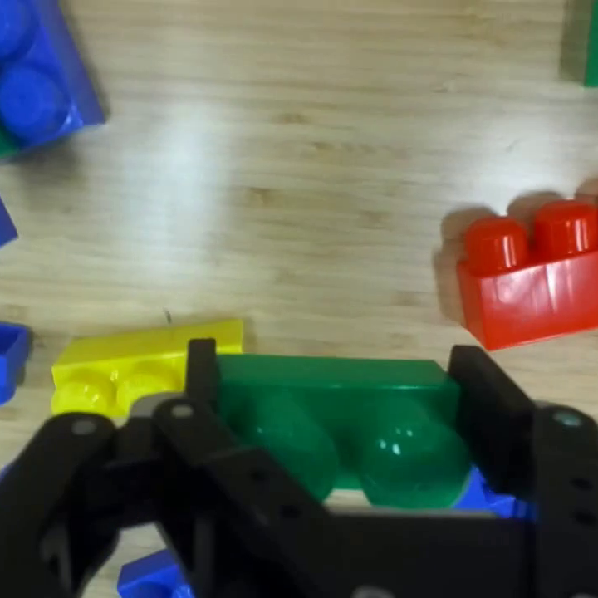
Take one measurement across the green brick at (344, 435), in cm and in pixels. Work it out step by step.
Physical size ≈ 3.2 cm
Edges: (343, 489), (347, 359)
Size in pixels = √((347 − 343)² + (489 − 359)²) = 130 px
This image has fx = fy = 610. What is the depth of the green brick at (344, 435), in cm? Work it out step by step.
Depth = focal length × physical size ÷ size in pixels = 610 × 3.2 ÷ 130 = 15.0 cm
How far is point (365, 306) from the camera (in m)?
0.320
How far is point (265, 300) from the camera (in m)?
0.322
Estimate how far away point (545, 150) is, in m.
0.289
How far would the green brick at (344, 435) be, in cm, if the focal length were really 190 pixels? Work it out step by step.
Depth = focal length × physical size ÷ size in pixels = 190 × 3.2 ÷ 130 = 4.7 cm
